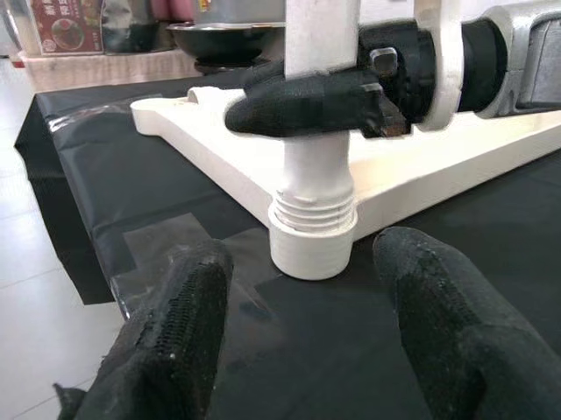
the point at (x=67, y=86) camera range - 998 mm
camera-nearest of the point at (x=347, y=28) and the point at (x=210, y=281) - the point at (x=210, y=281)
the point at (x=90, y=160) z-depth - 377 mm
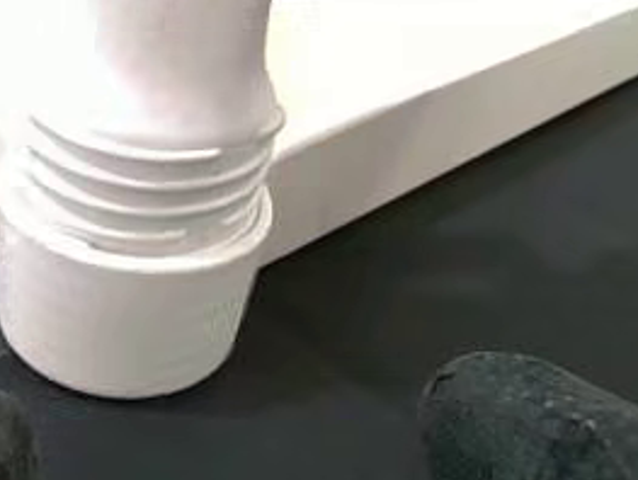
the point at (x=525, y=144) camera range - 342 mm
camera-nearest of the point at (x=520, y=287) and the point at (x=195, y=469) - the point at (x=195, y=469)
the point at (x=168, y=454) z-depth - 190 mm
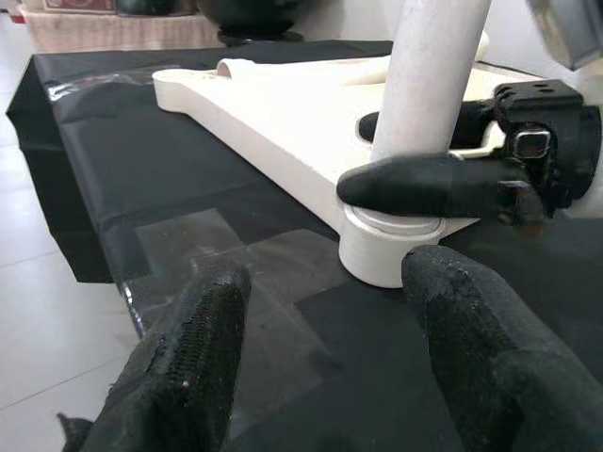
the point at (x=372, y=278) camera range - 207 mm
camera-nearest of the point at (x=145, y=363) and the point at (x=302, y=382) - the point at (x=145, y=363)
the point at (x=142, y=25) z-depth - 1030 mm
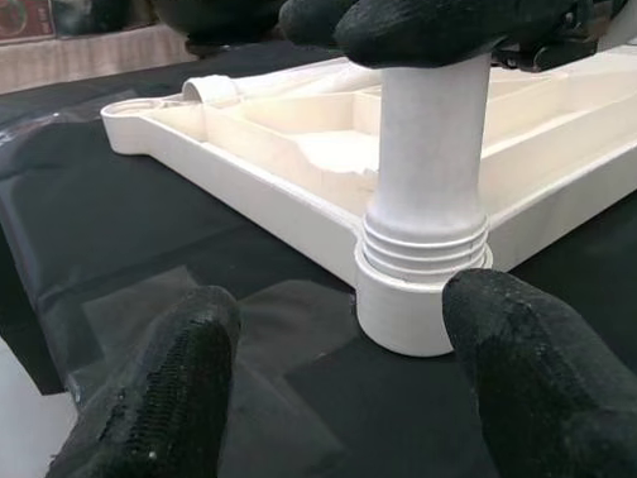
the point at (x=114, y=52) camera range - 1096 mm
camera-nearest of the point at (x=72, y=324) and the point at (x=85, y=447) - the point at (x=85, y=447)
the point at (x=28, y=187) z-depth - 382 mm
